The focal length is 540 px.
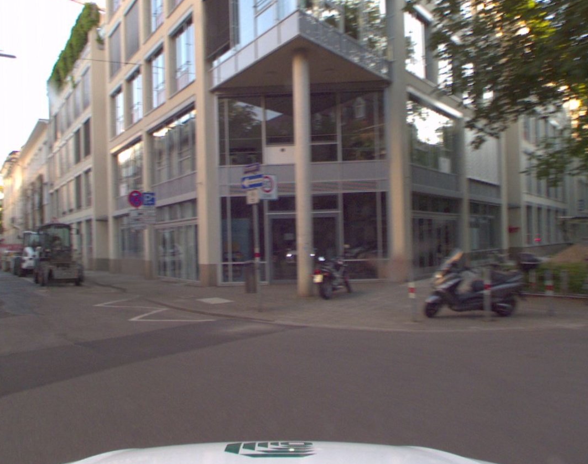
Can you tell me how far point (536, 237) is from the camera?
1360 inches

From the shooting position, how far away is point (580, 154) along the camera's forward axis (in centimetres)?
2427

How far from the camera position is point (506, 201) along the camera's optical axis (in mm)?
28722

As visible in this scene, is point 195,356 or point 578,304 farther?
point 578,304

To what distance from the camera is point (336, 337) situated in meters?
9.00

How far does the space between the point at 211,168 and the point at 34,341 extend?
10186mm

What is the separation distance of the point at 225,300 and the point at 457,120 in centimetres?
1405

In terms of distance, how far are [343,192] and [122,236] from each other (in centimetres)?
1452

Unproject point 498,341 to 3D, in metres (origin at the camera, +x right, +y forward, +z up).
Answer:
(3.15, 8.55, -1.68)

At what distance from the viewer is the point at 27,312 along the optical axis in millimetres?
12638

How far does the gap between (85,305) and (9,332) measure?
440 centimetres

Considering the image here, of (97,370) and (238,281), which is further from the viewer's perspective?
(238,281)

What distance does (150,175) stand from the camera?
23439 mm

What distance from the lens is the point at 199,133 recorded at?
18.3 m

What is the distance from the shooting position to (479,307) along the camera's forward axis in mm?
10909

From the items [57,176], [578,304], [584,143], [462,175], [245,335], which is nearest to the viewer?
[245,335]

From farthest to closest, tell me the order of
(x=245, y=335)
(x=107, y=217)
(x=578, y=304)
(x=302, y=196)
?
(x=107, y=217), (x=302, y=196), (x=578, y=304), (x=245, y=335)

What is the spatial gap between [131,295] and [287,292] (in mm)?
4998

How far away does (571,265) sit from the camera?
1524cm

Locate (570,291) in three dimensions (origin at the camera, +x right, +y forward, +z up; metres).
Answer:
(6.98, 14.17, -1.52)

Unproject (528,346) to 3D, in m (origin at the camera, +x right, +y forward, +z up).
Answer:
(3.37, 8.01, -1.65)

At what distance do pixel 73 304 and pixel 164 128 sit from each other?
9866 millimetres

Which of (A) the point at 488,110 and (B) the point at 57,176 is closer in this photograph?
(A) the point at 488,110
